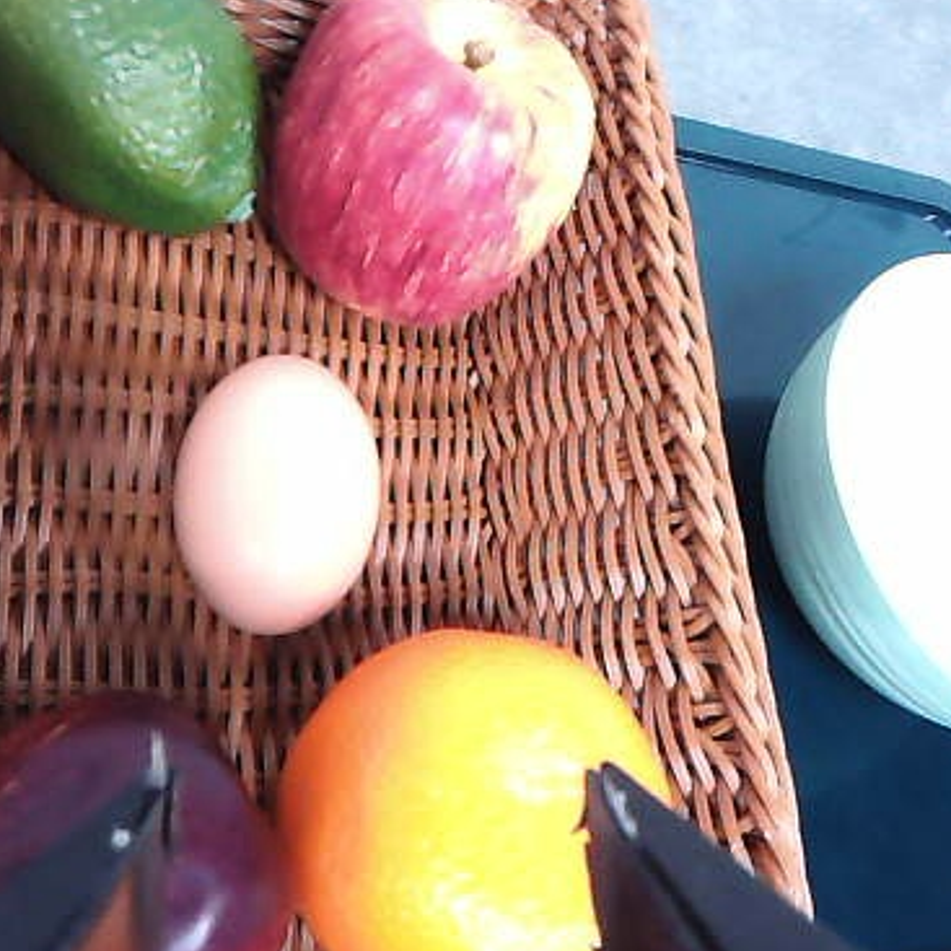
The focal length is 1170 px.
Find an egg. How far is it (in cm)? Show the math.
Position in the image: (275, 462)
Edge pixels: (277, 356), (277, 633)
Size in pixels = 633 − 356 = 277 px
Actual size ≈ 5.9 cm
Depth = focal length × actual size / size in pixels = 1170 × 5.9 / 277 = 24.9 cm
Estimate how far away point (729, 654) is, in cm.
25.5
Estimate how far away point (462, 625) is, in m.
0.291
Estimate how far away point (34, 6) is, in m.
0.235
